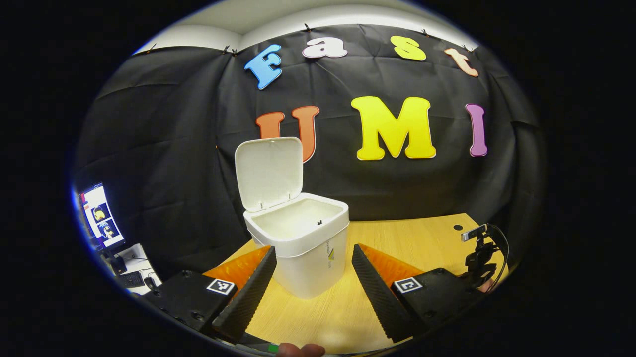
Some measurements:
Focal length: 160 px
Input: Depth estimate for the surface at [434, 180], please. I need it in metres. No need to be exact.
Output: 0.55
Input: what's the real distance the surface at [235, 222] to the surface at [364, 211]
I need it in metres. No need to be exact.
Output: 0.74
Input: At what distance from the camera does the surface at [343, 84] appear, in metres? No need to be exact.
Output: 0.55
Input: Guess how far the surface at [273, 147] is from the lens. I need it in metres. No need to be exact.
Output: 0.35
